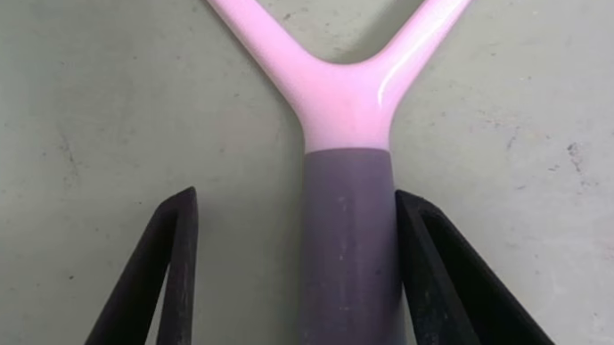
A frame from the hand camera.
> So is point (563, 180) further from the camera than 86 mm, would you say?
Yep
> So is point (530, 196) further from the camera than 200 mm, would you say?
Nope
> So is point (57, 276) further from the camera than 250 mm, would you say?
Nope
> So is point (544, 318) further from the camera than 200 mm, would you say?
Nope
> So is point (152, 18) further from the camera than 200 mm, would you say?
Nope
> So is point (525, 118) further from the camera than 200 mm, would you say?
Nope
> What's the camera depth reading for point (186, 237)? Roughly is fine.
112 mm
